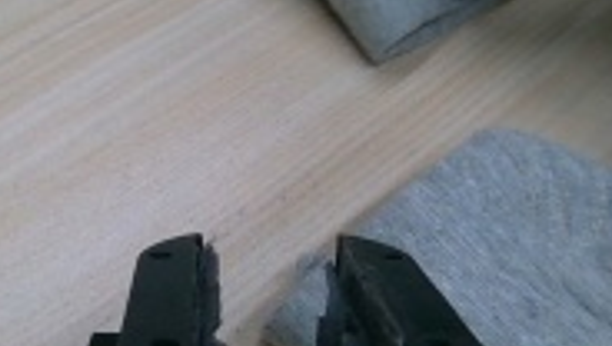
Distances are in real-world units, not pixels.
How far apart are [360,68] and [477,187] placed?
0.058m

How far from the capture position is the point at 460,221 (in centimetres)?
14.9

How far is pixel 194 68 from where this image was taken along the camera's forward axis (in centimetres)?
18.5

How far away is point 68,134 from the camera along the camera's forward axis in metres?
0.162

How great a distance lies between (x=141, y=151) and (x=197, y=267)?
3.05 inches

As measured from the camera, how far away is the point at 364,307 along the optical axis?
89mm

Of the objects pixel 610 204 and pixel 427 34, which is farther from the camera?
pixel 427 34

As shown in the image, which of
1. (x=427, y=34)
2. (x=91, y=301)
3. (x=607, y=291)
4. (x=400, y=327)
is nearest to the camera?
(x=400, y=327)

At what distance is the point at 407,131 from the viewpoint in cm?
18.8

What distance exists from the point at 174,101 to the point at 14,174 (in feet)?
0.141

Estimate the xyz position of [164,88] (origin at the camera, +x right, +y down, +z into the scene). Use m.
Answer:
(-0.035, -0.021, 0.178)

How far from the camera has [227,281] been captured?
0.149 metres

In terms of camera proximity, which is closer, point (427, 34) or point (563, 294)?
point (563, 294)

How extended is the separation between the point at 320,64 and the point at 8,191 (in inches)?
3.44

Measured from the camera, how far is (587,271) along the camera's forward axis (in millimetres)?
159

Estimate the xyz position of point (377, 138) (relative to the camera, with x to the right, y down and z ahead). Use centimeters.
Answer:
(1.7, -0.8, 18.4)

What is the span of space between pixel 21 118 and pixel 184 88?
0.132 feet

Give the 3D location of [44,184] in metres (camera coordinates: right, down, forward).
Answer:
(-0.057, 0.002, 0.153)

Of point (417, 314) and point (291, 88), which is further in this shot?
point (291, 88)

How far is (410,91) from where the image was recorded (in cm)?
19.7

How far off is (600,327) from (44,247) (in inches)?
4.50

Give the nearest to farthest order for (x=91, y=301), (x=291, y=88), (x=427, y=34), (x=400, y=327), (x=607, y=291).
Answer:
(x=400, y=327) < (x=91, y=301) < (x=607, y=291) < (x=291, y=88) < (x=427, y=34)

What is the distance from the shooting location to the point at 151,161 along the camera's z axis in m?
0.163
